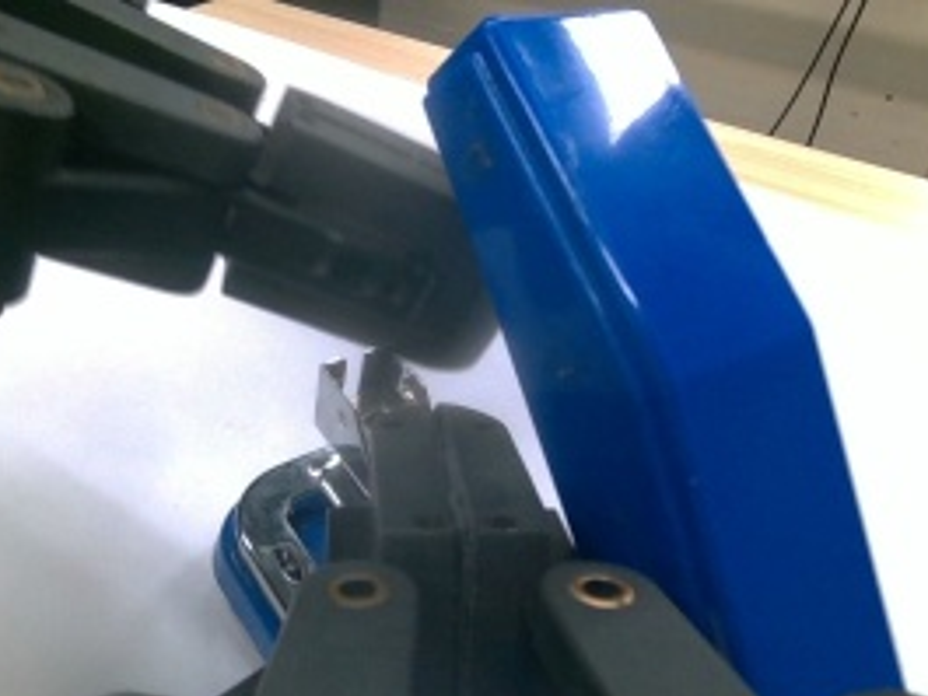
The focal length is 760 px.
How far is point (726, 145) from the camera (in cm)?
34.7
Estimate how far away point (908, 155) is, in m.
1.146
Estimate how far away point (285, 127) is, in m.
0.069
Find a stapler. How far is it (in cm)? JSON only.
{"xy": [656, 351], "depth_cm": 7.9}
